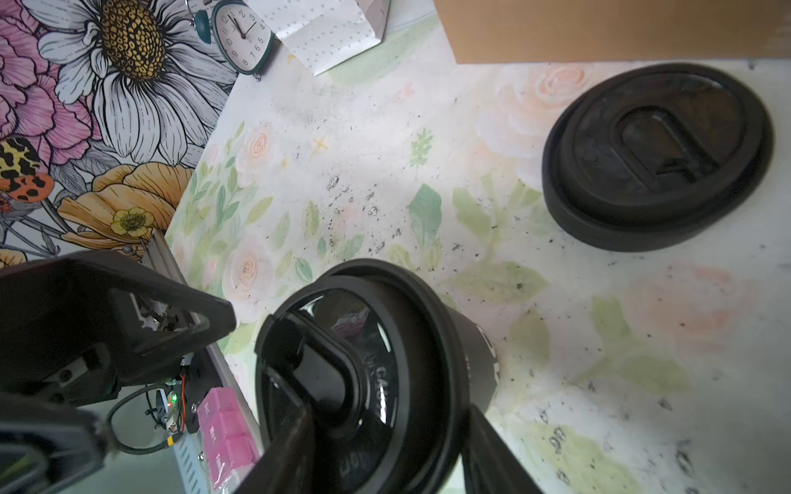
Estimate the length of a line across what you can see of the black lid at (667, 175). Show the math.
Actual size: about 8.3 cm
Edges: (604, 81), (703, 228)
Apparent size = sqrt((703 - 604)^2 + (228 - 81)^2) = 177 px
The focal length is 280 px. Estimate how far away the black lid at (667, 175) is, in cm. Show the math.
Distance = focal length * actual size / apparent size = 280 * 8.3 / 177 = 13.1 cm
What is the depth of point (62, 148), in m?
0.434
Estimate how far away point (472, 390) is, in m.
0.123
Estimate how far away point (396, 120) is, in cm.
27.4
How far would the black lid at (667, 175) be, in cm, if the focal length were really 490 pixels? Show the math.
Distance = focal length * actual size / apparent size = 490 * 8.3 / 177 = 23.0 cm
